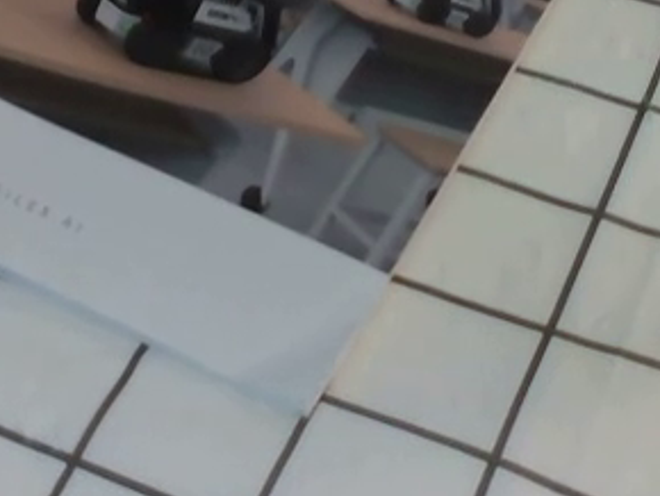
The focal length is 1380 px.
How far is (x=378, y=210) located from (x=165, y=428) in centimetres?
8.4

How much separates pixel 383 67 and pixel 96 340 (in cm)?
11.6

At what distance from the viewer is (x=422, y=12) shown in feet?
1.368

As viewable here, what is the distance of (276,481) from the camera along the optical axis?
0.344 metres

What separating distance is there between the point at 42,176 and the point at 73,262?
3.0 cm

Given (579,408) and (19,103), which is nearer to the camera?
(579,408)

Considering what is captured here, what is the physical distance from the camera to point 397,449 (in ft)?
1.136

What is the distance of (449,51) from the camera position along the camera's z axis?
409 mm

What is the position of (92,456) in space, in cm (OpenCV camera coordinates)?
(-5.9, 5.2, 35.0)

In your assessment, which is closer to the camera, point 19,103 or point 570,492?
point 570,492

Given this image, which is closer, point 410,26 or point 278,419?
point 278,419

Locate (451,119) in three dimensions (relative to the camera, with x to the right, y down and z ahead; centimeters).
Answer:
(3.5, -3.7, 39.6)

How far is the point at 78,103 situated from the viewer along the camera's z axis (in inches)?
15.85

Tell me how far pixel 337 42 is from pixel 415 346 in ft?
0.338

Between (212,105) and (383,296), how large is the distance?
0.079 meters

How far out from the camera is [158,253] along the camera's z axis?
377 mm

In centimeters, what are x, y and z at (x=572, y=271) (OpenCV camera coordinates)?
(6.5, 0.6, 37.0)

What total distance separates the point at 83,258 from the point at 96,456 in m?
0.058

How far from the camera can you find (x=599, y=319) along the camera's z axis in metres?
0.362

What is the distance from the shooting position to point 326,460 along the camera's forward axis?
0.346 metres

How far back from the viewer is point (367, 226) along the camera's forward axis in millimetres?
379
